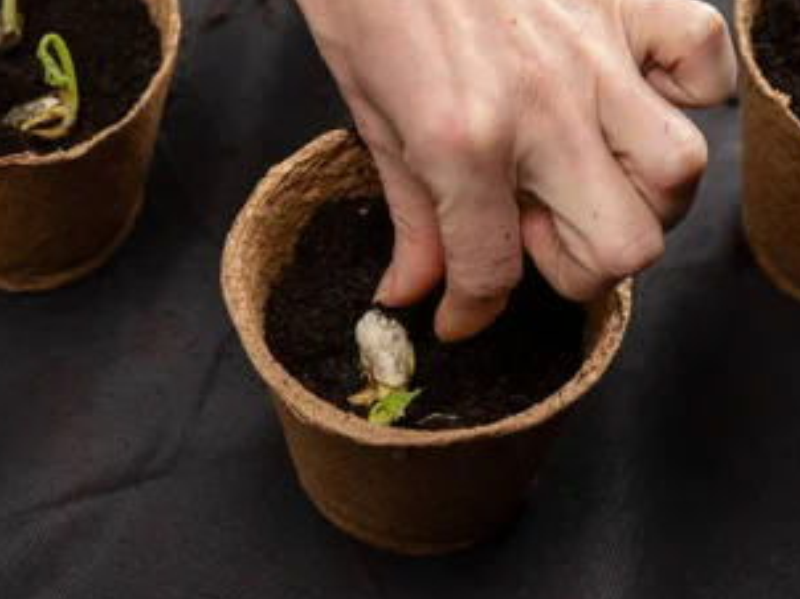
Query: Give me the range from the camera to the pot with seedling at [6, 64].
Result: 0.722 metres, roughly.
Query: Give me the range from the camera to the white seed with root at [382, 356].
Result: 0.650 metres, roughly.
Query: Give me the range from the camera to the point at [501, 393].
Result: 0.649 metres, roughly.
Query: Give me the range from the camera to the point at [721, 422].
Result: 0.697 metres, roughly.
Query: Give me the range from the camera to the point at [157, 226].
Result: 0.742 metres, roughly.
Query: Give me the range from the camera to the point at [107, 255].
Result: 0.734 metres, roughly.
